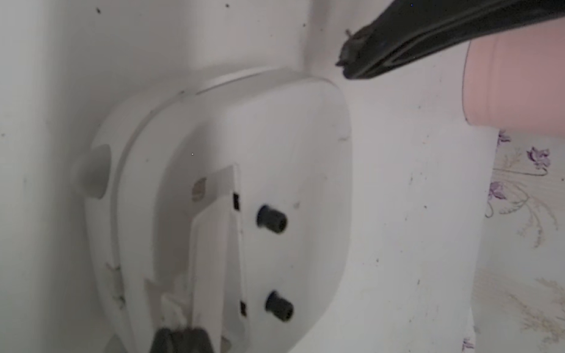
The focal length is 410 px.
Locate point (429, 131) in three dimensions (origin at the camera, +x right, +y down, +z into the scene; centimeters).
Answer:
(10.0, -3.3, 33.7)

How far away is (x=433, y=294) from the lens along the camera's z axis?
0.433m

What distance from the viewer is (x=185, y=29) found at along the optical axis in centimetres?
13.3

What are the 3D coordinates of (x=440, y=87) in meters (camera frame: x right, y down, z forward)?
(0.108, -0.063, 0.334)

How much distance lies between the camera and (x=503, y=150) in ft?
1.746

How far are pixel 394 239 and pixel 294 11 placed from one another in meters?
0.195

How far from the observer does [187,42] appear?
0.135 metres

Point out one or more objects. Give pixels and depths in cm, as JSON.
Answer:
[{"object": "alarm", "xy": [292, 145], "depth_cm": 13.3}]

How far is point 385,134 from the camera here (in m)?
0.280

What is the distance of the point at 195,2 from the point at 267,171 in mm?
60

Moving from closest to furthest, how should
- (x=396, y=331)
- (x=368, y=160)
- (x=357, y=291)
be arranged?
(x=368, y=160) < (x=357, y=291) < (x=396, y=331)

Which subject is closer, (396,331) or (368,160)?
(368,160)

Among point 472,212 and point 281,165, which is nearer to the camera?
point 281,165

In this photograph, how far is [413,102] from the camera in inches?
11.94

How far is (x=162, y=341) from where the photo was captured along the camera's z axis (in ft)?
0.290

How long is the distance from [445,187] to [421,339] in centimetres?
13.2

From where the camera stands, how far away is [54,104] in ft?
0.336

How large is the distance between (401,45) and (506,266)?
1.586 feet
